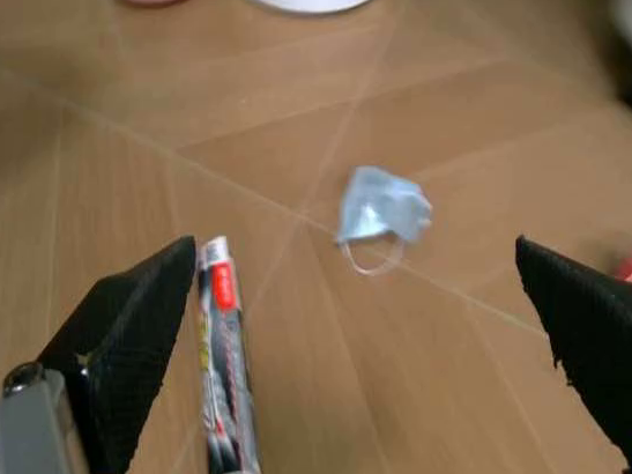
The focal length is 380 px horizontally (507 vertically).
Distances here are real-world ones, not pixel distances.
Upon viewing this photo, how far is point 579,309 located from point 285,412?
0.290 m

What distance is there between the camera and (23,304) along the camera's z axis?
386mm

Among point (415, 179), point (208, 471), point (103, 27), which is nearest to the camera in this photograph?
point (208, 471)

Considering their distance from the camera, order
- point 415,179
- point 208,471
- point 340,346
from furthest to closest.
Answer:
1. point 415,179
2. point 340,346
3. point 208,471

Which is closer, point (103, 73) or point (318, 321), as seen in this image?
point (318, 321)

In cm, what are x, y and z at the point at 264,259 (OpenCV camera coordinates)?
(-6.0, 1.9, 42.4)

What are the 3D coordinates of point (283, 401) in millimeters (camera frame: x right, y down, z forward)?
(-31, 117, 349)

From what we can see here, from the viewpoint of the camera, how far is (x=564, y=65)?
62.5cm

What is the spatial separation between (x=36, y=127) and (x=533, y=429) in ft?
2.207

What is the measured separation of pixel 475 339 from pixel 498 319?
0.035 metres

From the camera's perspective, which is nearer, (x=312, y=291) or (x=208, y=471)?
(x=208, y=471)

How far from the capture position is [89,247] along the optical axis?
42.2 centimetres

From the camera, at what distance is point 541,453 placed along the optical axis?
13.05 inches

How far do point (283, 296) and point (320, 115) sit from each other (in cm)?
23.6

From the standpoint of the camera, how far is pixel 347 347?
37.6 cm

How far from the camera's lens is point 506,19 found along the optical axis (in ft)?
2.267

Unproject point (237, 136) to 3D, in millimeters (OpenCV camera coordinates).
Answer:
(-111, -105, 518)

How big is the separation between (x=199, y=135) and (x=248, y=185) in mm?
103

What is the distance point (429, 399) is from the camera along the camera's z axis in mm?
353

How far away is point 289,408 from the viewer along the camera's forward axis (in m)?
0.346

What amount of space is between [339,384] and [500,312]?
0.618 ft

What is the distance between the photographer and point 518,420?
0.345 m

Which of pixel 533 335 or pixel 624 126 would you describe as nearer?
pixel 533 335
